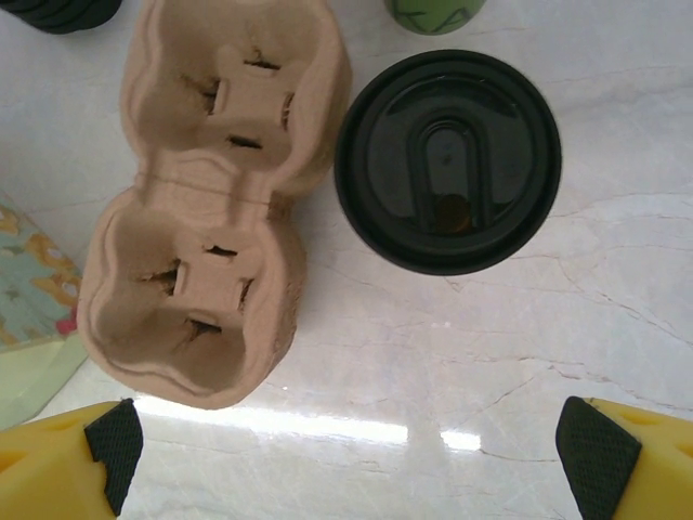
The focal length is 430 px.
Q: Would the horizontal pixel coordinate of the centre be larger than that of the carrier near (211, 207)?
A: Yes.
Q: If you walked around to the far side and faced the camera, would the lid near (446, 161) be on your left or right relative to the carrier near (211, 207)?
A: Left.
